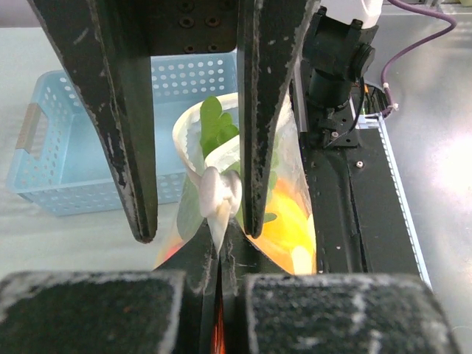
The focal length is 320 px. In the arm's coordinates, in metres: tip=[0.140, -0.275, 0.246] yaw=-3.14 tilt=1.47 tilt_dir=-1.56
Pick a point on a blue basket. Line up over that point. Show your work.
Blue basket: pixel (58, 176)
Spot straight below the gripper: (238, 317)
Gap right in the image ~ -0.254 m
Gap up in the image ~ 0.187 m
Image right, in the arm's axes = (cos(yaw), sin(yaw)) = (cos(-3.14), sin(-3.14)) = (-1.000, -0.002)
Image up, in the arm's axes = (-sin(yaw), cos(yaw)) = (0.002, -1.000)
Move = gap right * image right + gap up * image up = -0.254 * (-1.000, -0.002) + 0.187 * (0.002, -1.000) = (0.254, -0.186) m
Goal = tip + move = (0.140, -0.275) + (0.254, -0.186) = (0.394, -0.461) m
Distance to move = sqrt(0.254**2 + (-0.186)**2) = 0.315 m
Already lined up (within 0.02 m)? 0.315 >= 0.02, so no
